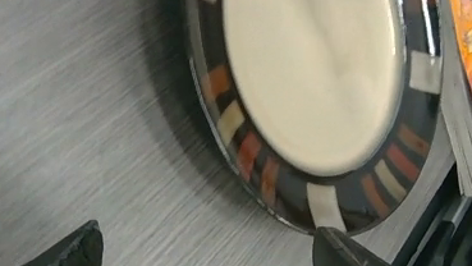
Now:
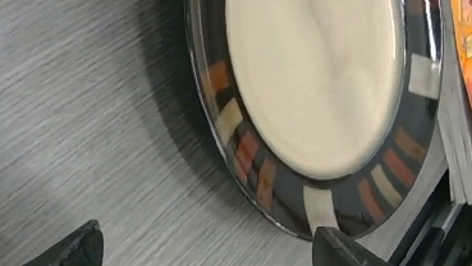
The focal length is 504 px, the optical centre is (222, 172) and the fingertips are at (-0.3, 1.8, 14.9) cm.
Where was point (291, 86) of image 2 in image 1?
[291, 87]
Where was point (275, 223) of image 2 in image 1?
[281, 219]
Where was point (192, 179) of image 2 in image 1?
[198, 180]
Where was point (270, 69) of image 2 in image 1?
[270, 71]
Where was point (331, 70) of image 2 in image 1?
[331, 70]
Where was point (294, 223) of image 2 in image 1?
[299, 219]
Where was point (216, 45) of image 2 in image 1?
[215, 50]
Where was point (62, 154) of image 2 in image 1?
[73, 159]
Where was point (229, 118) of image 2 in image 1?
[230, 120]
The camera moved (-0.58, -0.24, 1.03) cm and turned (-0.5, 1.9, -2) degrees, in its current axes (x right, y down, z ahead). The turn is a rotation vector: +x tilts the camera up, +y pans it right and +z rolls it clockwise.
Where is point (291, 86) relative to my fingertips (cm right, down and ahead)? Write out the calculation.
Same point in image 1: (291, 87)
Lens distortion: small
Corrected for the turn = (291, 87) rotated by (0.5, -1.9, 2) degrees = (277, 85)
Parallax in x = 277 - 291 = -14 px
Pixels from centre = 277 - 222 = 55 px
Depth = (focal length * move right - pixels from centre * move ahead) / parallax = (504 * (-0.58) - 55 * 1.03) / (-14) = (-292.32 - 56.65) / (-14) = -348.97 / (-14) = 24.9 cm
Right of the camera = (x - centre x) * depth / focal length = (291 - 222) * 24.9 / 504 = 3.4 cm
Down from the camera = (y - centre y) * depth / focal length = (86 - 172) * 24.9 / 504 = -4.2 cm
Offset = (right, down, depth) - fingertips = (3.4, -4.2, 24.9) - (-0.3, 1.8, 14.9) = (3.7, -6.0, 10.0) cm
If I closed now, would that point be between the fingertips? no
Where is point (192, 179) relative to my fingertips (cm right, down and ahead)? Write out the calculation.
Same point in image 1: (198, 180)
Lens distortion: small
Corrected for the turn = (198, 180) rotated by (0.5, -1.9, 2) degrees = (181, 174)
Parallax in x = 181 - 192 = -11 px
Pixels from centre = 181 - 222 = -41 px
Depth = (focal length * move right - pixels from centre * move ahead) / parallax = (504 * (-0.58) - (-41) * 1.03) / (-11) = (-292.32 - (-42.23)) / (-11) = -250.09 / (-11) = 22.7 cm
Right of the camera = (x - centre x) * depth / focal length = (192 - 222) * 22.7 / 504 = -1.4 cm
Down from the camera = (y - centre y) * depth / focal length = (179 - 172) * 22.7 / 504 = 0.3 cm
Offset = (right, down, depth) - fingertips = (-1.4, 0.3, 22.7) - (-0.3, 1.8, 14.9) = (-1.1, -1.5, 7.8) cm
If I closed now, would that point be between the fingertips? no
